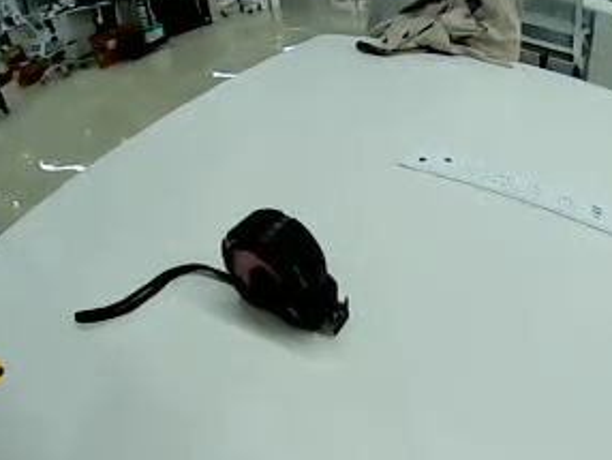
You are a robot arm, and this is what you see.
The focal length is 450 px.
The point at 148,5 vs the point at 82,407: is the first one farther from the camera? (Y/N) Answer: Y
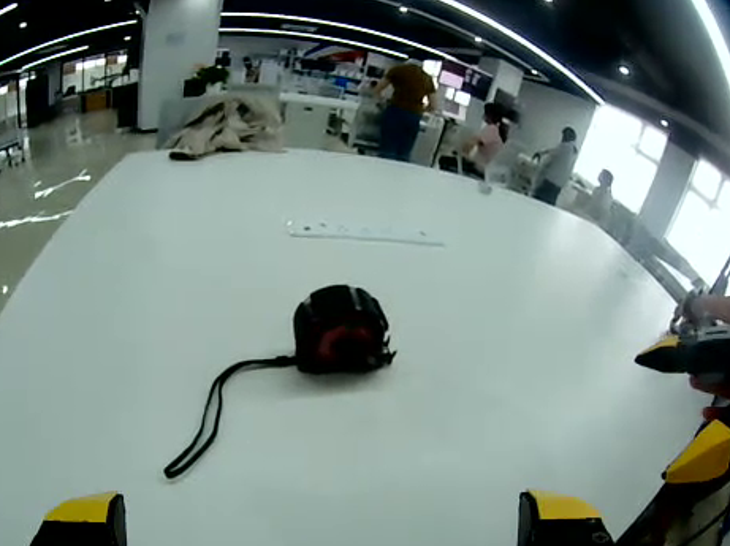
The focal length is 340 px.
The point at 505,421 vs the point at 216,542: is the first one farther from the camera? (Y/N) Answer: Y
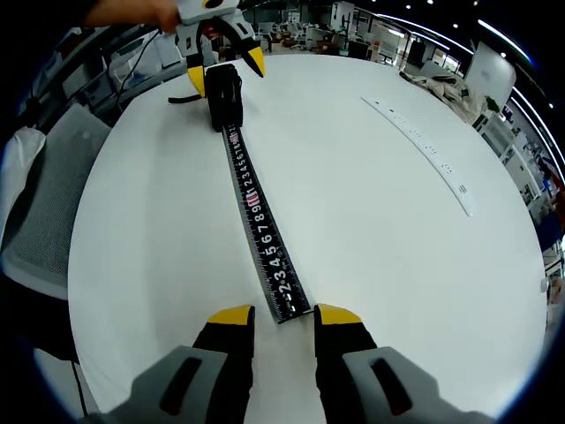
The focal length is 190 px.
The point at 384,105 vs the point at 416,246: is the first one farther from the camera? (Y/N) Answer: Y
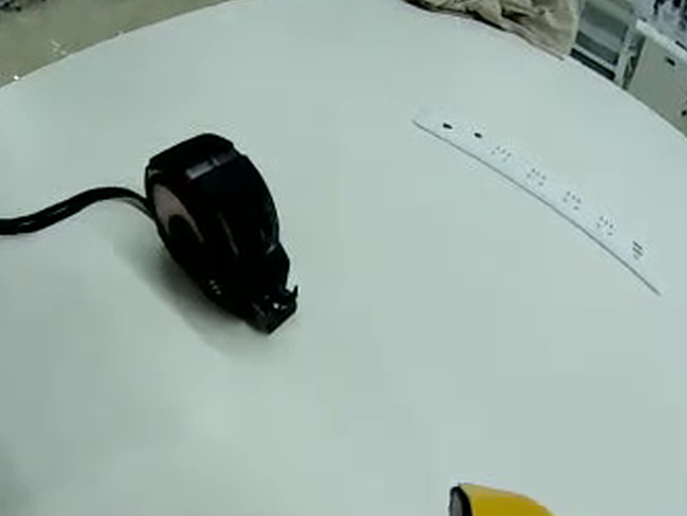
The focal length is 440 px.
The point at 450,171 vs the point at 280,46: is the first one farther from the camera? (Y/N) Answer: N
